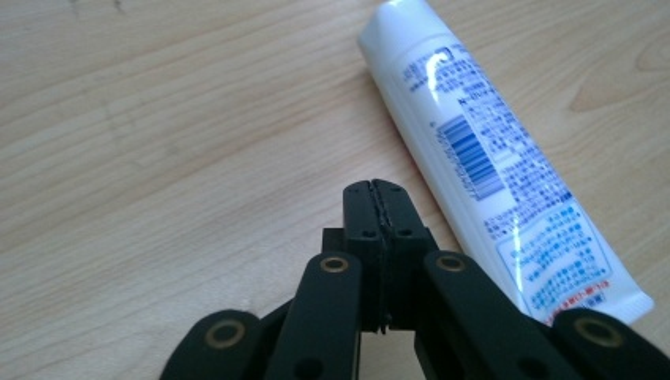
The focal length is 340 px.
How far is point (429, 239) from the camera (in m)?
0.079
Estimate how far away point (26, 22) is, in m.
0.177
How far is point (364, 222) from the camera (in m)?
0.084
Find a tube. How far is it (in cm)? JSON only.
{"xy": [489, 159], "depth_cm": 13.0}
